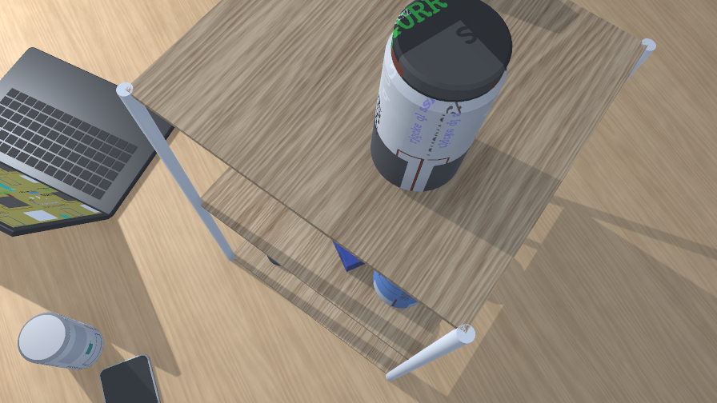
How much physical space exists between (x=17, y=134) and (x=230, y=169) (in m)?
0.511

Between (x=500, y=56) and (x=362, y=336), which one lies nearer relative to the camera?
(x=500, y=56)

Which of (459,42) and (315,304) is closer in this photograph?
(459,42)

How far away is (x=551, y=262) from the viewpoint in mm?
898

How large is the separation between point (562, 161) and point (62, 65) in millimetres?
928

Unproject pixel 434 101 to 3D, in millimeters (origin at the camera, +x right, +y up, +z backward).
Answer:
(41, 54, -287)

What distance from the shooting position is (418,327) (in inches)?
23.68

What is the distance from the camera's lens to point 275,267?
2.839ft

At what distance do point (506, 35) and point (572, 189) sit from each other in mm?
735

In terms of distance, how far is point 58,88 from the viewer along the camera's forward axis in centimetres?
96.0

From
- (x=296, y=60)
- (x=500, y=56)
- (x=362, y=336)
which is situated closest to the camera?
(x=500, y=56)

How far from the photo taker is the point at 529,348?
2.769 ft

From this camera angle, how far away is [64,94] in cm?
95.6

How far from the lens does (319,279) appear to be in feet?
2.021

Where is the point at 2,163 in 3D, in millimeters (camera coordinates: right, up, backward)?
(-601, 64, -897)

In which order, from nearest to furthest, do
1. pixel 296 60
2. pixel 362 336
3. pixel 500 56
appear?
pixel 500 56 → pixel 296 60 → pixel 362 336

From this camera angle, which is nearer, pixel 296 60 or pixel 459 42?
pixel 459 42

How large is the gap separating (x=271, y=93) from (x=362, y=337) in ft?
1.681

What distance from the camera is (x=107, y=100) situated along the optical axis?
0.956 metres

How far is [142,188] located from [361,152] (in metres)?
0.625

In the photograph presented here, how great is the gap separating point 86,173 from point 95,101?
144mm

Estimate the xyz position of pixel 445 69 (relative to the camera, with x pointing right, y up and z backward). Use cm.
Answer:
(4.5, 6.8, -27.5)

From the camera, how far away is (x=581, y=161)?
3.190ft
